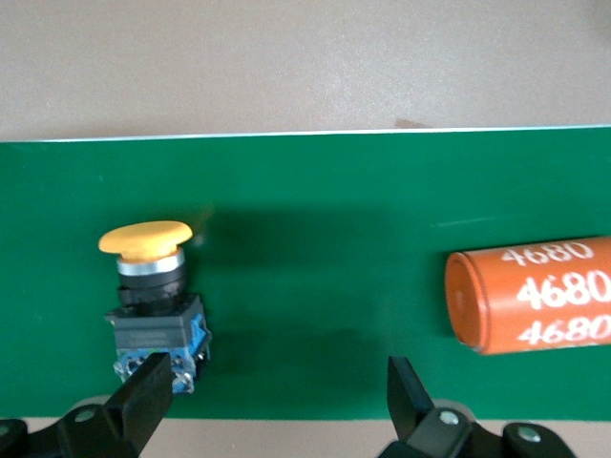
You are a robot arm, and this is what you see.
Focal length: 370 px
[INFO] the orange cylinder separation from fingertips: 4 inches
[INFO] the yellow-capped button offset left or right of the fingertips: 2 inches to the left
[INFO] Image-frame vertical shift to point the fingers at the yellow-capped button: Up
